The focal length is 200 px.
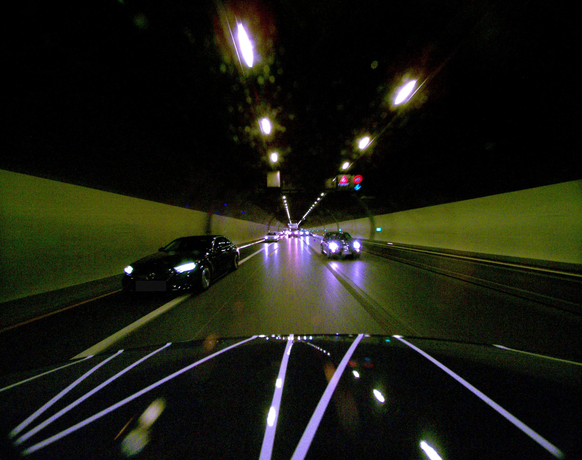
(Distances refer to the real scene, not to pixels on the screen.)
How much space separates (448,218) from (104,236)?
58.9ft

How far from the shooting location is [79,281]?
20.2 ft

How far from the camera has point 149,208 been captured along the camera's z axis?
30.7ft

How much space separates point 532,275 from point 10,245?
14556mm

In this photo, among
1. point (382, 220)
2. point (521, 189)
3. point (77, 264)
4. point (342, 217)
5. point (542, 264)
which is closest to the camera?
point (77, 264)

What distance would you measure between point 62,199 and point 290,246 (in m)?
16.1

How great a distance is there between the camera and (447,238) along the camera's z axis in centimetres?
1339

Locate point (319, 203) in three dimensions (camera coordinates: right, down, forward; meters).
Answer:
(5.88, -6.31, 44.58)

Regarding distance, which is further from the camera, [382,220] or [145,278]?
[382,220]

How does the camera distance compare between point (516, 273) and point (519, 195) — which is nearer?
point (516, 273)

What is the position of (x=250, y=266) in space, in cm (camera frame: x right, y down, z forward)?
(-199, 163, 985)

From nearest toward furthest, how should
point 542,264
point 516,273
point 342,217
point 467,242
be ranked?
point 516,273 < point 542,264 < point 467,242 < point 342,217

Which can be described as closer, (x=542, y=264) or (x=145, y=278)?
(x=145, y=278)

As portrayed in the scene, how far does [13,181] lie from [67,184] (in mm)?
1124

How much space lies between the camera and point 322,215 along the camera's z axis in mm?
57053

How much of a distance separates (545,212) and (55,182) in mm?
16782

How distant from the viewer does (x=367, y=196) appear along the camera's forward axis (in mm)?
20072

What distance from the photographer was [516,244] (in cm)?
919

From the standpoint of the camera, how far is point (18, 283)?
4.84 meters

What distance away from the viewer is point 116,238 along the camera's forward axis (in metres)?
7.73

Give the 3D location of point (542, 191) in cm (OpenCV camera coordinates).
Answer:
(991, -161, 810)

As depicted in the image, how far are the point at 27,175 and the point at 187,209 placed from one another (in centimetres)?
756

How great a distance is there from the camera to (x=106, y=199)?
722 cm
